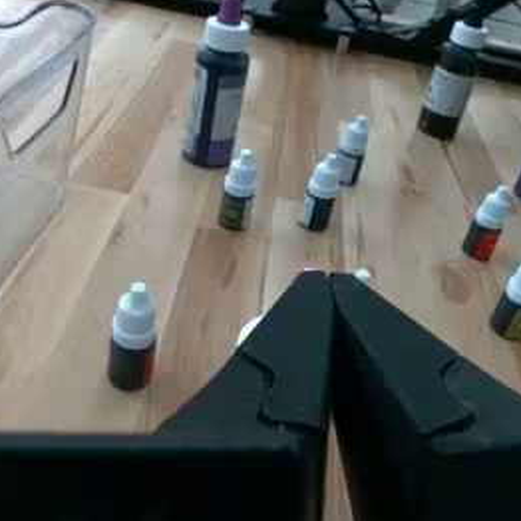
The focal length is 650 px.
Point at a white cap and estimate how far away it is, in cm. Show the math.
Position in the image: (138, 315)
Endpoints: (134, 283), (134, 348)
Apparent size = 348 - 283 = 65 px
Actual size: about 2.6 cm
Depth = focal length * actual size / apparent size = 650 * 2.6 / 65 = 26.0 cm
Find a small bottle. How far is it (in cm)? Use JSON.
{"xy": [518, 305], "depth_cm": 33.1}
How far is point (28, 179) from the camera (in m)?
0.325
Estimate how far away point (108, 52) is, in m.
0.572
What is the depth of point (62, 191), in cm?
37.2
